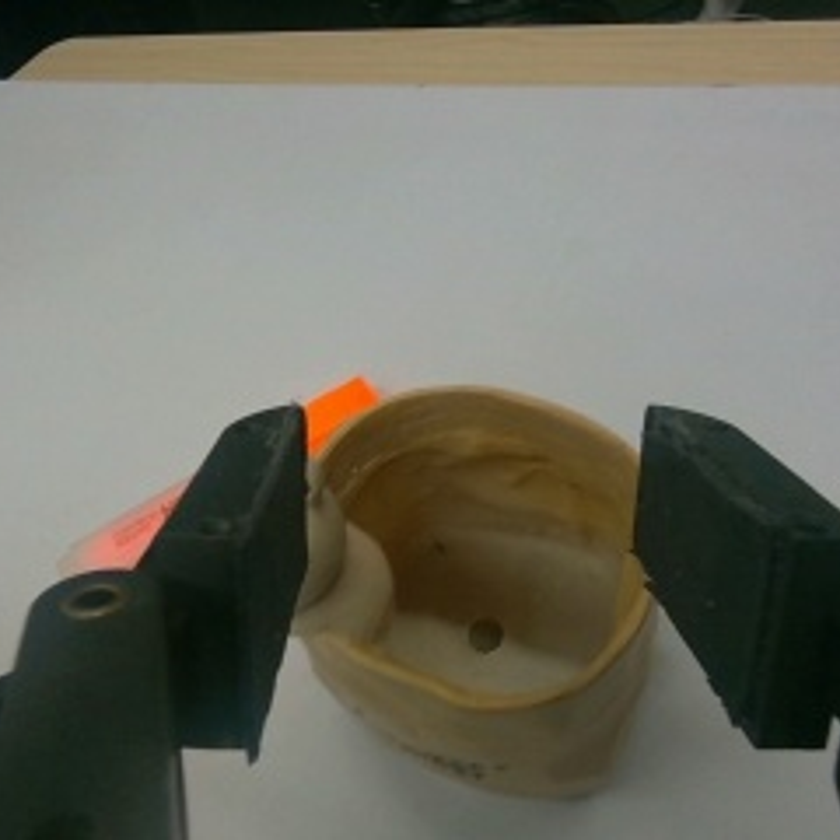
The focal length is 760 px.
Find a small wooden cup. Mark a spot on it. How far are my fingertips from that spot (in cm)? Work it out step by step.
Where the fingertips would meet: at (464, 476), depth ~ 11.2 cm
Small wooden cup: at (488, 582), depth ~ 21.6 cm
Forward = object depth - fingertip depth = 21.6 - 11.2 = 10.4 cm
Right of the fingertips ~ 1.5 cm
Down from the fingertips ~ 3.8 cm
Straight-line distance = sqrt(forward**2 + right**2 + down**2) = sqrt(10.4**2 + 1.5**2 + 3.8**2) = 11.2 cm
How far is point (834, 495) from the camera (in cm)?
20.8
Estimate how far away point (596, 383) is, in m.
0.25
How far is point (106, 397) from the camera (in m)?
0.31
